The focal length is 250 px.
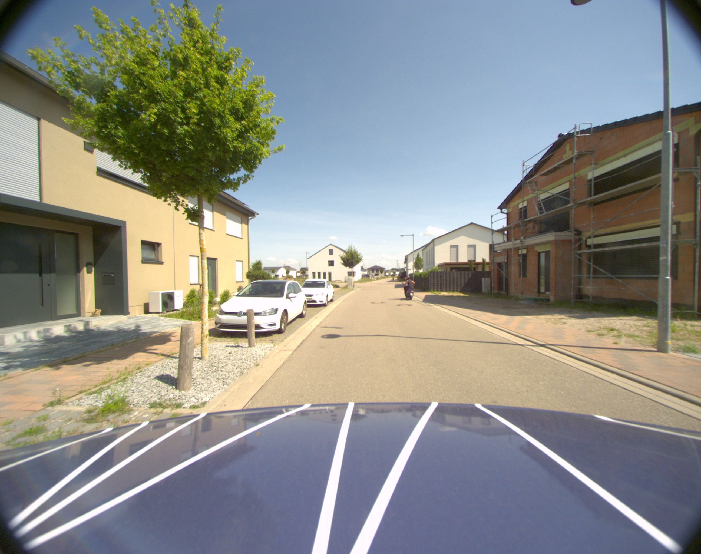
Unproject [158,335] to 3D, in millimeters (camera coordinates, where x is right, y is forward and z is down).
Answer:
(-5454, 6945, 1558)

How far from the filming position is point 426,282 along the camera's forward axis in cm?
2277

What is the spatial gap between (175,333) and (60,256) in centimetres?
389

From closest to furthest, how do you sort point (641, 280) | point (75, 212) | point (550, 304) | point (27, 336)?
point (27, 336), point (75, 212), point (641, 280), point (550, 304)

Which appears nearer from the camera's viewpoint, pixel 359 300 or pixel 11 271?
pixel 11 271

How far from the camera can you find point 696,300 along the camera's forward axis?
22.6 ft

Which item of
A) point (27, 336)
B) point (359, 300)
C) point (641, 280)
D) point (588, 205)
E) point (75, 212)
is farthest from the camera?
point (359, 300)

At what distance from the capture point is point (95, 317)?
7.19 m

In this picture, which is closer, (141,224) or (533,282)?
(141,224)

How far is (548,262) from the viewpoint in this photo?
42.3 feet

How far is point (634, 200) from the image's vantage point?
28.5 feet

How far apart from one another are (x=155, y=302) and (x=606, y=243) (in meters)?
17.2

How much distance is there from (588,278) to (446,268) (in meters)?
19.7

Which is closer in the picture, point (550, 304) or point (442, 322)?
point (442, 322)

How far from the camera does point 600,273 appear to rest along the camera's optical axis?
32.6 feet

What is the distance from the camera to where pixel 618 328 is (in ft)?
21.8

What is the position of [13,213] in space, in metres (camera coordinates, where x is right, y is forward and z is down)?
(-7.02, 5.11, -1.38)

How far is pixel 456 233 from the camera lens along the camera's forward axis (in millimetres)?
29872

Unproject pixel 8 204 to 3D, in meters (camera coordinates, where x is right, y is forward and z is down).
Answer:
(-7.01, 5.02, -1.53)

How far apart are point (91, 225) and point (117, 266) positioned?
1294mm

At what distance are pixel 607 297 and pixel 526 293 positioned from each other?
478 cm

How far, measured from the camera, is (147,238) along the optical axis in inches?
365

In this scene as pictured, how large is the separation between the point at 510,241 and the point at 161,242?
18954mm
